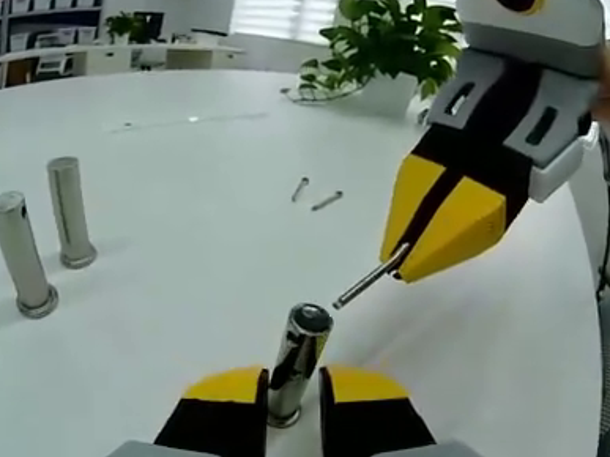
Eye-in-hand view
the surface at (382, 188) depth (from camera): 14.7 inches
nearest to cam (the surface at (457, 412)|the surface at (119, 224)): The surface at (457, 412)
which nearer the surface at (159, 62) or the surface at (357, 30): The surface at (357, 30)
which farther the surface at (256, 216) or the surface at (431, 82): The surface at (431, 82)
